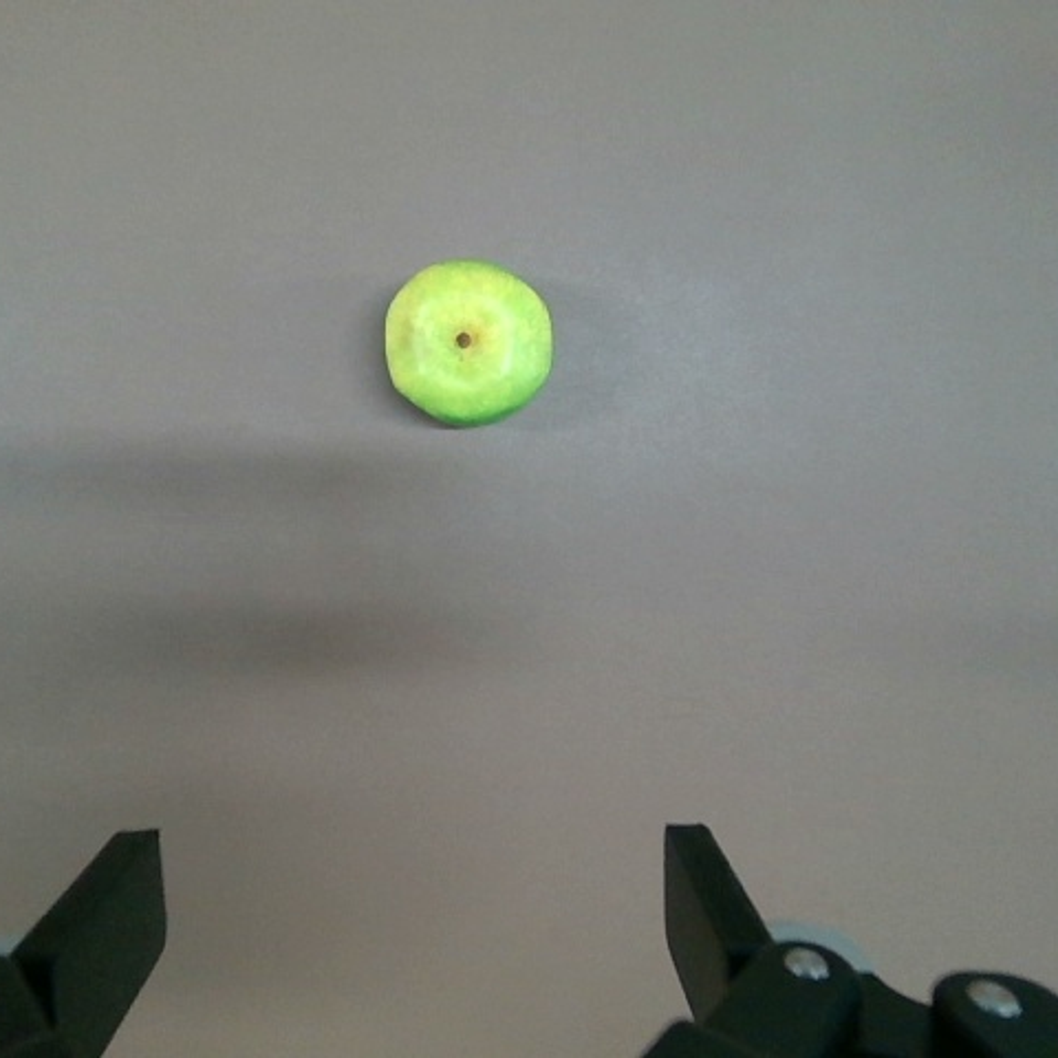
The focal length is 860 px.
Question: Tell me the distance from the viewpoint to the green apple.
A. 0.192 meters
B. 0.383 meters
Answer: B

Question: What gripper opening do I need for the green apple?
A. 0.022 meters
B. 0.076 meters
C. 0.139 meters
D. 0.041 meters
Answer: B

